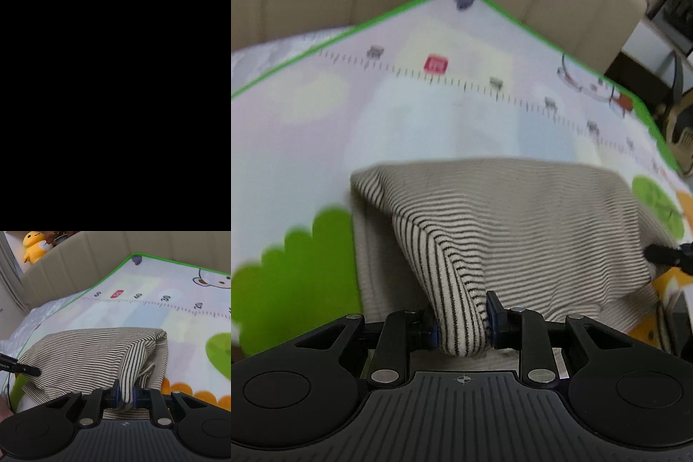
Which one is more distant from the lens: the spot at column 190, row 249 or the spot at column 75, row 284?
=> the spot at column 75, row 284
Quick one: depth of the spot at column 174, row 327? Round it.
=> 27 centimeters
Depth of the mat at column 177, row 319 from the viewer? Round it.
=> 28 centimeters
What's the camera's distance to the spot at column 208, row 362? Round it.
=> 18 centimeters
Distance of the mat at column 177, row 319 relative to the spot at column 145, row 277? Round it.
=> 29 centimeters
